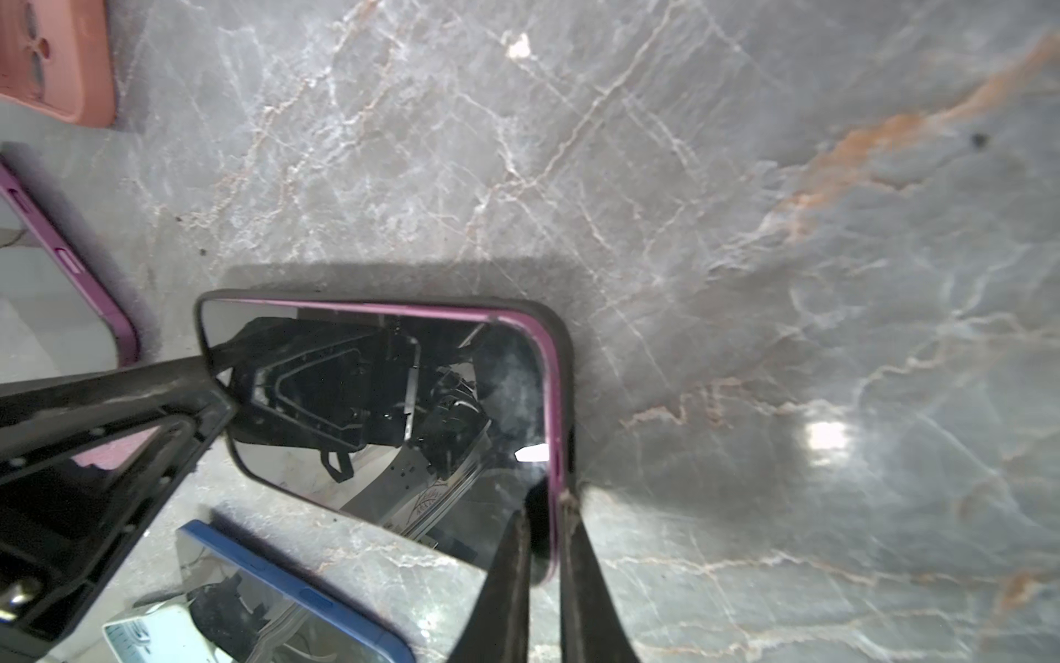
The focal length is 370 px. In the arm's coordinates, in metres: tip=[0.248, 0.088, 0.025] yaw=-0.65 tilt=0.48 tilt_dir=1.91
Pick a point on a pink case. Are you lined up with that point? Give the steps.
Pink case: pixel (123, 325)
Where the gripper would land: (563, 488)
Gap right in the image ≈ -0.226 m
Gap up in the image ≈ 0.028 m
Image right, in the arm's axes = (cos(yaw), sin(yaw)) = (cos(-0.65), sin(-0.65)) = (0.796, -0.605)
Image up, in the arm's axes = (-sin(yaw), cos(yaw)) = (0.605, 0.796)
Move = gap right * image right + gap up * image up = -0.226 * (0.796, -0.605) + 0.028 * (0.605, 0.796) = (-0.163, 0.159) m
Goal = tip + move = (0.248, 0.088) + (-0.163, 0.159) = (0.085, 0.247) m
Length of the move = sqrt((-0.163)^2 + 0.159^2) = 0.228 m
Lined up (within 0.02 m)? 0.228 >= 0.02, so no
